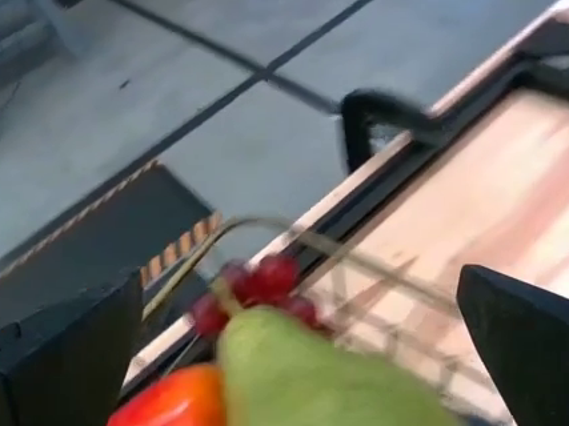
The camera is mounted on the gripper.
the green pear seen at (324,393) distance from viewpoint (m):
0.12
the spot at (319,81) distance from viewpoint (m):
1.83
the spot at (193,80) distance from viewpoint (m):
2.09
the spot at (160,11) distance from viewpoint (m):
2.69
the spot at (296,187) distance from viewpoint (m):
1.49
the spot at (189,91) distance from viewpoint (m):
2.03
camera range to the spot at (152,65) (m):
2.27
